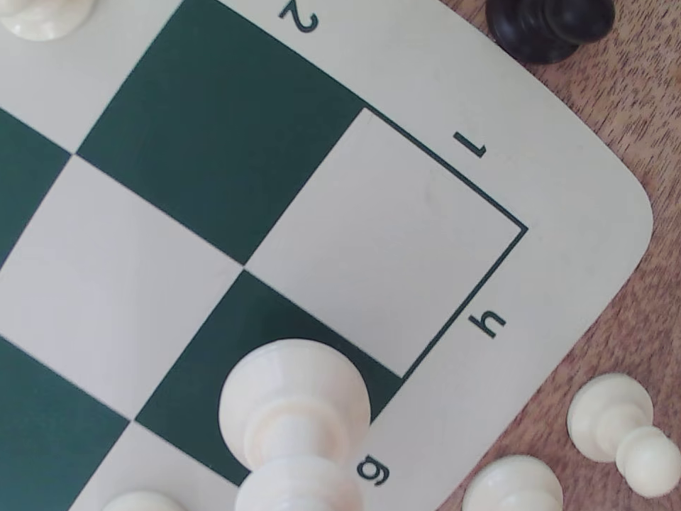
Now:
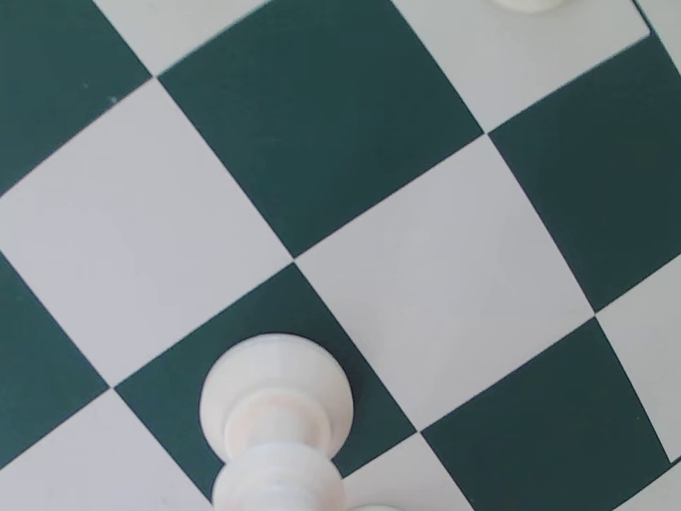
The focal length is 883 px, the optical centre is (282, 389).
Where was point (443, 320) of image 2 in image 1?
[108, 321]
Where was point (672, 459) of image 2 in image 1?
[402, 375]
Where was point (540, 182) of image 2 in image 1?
[141, 173]
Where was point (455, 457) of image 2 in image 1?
[174, 433]
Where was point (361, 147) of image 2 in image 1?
out of view
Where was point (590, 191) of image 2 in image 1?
[192, 160]
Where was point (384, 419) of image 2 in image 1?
[99, 418]
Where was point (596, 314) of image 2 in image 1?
[246, 266]
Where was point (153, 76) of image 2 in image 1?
out of view
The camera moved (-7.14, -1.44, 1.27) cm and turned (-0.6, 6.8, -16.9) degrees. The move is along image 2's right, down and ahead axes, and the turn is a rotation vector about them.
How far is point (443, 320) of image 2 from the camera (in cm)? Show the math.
Same point in image 1: (108, 321)
Lens distortion: small
Corrected for the turn = (108, 321) rotated by (0.6, -6.8, 16.9) degrees = (27, 245)
Parallax in x = 27 - 443 = -416 px
Pixels from centre = 27 - 282 = -255 px
Depth = (focal length * move right - pixels from centre * move ahead) / parallax = (883 * (-7.14) - (-255) * 1.27) / (-416) = (-6304.62 - (-323.85)) / (-416) = -5980.77 / (-416) = 14.4 cm
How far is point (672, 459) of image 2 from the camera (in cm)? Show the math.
Same point in image 1: (402, 375)
Lens distortion: too large to triangulate
Depth by eye ~ 15.2 cm
